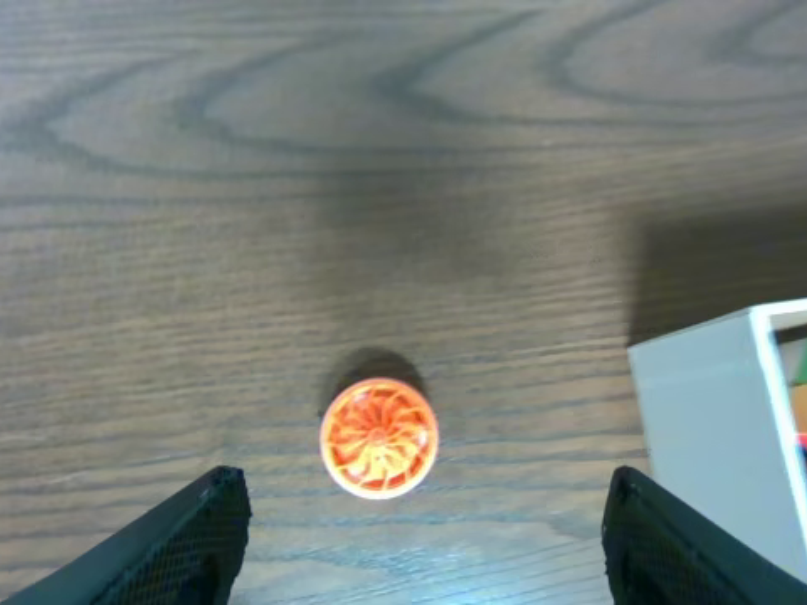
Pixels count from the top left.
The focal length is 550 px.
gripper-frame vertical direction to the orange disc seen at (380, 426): down
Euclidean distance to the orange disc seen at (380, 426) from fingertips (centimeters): 14.9
